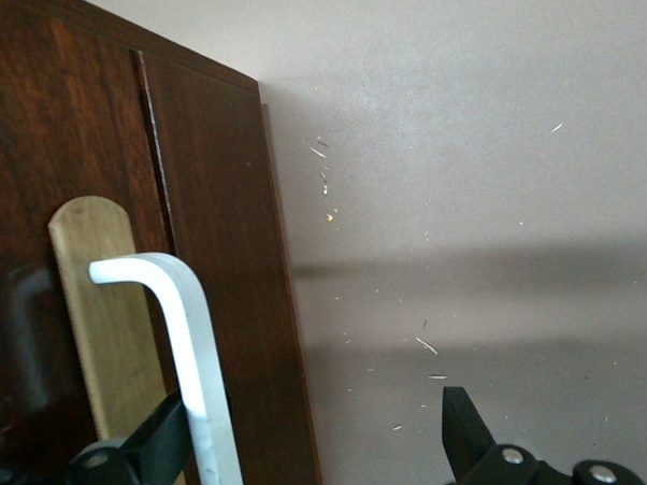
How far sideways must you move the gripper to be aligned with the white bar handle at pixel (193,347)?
Left by 0.038 metres.
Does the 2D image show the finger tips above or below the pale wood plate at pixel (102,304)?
Below.
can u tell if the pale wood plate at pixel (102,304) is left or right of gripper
Left.
